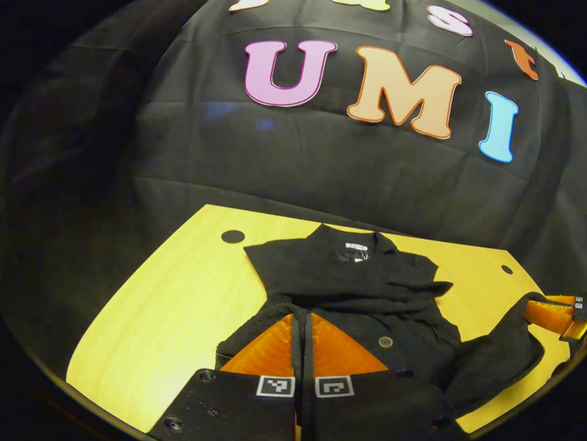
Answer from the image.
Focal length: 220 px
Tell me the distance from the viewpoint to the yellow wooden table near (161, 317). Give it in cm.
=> roughly 23.0 centimeters
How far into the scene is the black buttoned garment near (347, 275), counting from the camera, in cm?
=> roughly 34.4 centimeters
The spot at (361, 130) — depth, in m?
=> roughly 0.555 meters
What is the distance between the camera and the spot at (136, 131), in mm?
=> roughly 593 millimeters
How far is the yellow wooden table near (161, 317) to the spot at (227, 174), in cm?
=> roughly 56.6 centimeters
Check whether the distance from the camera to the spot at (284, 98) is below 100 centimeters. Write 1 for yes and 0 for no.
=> 1
